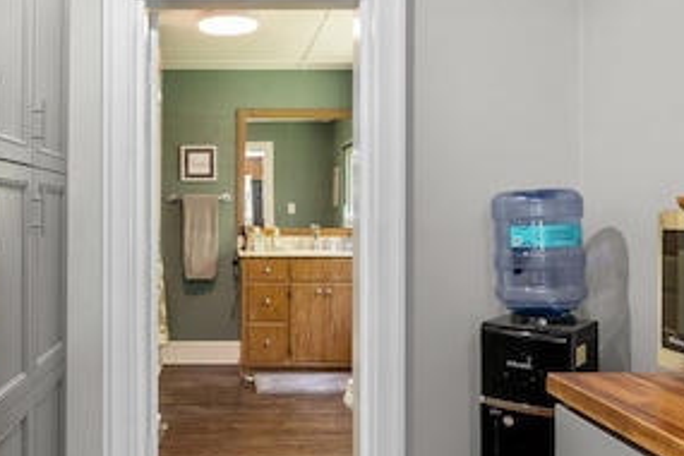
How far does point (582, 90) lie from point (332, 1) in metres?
0.94

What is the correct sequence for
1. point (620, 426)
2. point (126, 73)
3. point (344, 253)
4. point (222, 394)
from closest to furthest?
point (620, 426)
point (126, 73)
point (222, 394)
point (344, 253)

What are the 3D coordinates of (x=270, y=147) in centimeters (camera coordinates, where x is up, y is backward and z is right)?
(71, -685, -66)

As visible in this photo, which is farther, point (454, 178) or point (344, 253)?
point (344, 253)

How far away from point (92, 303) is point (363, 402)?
104 centimetres

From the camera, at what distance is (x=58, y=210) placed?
2487 millimetres

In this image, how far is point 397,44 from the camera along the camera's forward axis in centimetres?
276

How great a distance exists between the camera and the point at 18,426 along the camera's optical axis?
1986 millimetres

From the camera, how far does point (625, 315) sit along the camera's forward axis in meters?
2.61

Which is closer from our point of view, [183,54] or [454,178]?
[454,178]

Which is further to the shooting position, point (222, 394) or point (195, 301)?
point (195, 301)

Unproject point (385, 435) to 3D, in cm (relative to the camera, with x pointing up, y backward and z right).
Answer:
(-74, -278, 14)

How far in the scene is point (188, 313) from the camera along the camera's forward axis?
6.53 meters

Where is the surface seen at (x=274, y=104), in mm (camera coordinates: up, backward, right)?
(1066, -6687, -604)

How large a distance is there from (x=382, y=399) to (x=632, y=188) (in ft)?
3.52

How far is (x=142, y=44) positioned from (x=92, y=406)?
1298mm

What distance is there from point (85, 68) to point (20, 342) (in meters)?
1.04

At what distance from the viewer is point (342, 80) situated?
679cm

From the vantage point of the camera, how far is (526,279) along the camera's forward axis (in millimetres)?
2721

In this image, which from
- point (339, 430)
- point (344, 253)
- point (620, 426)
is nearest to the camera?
point (620, 426)

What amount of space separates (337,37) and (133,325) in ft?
11.4

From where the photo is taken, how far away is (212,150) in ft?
21.7

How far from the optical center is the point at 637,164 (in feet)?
8.36
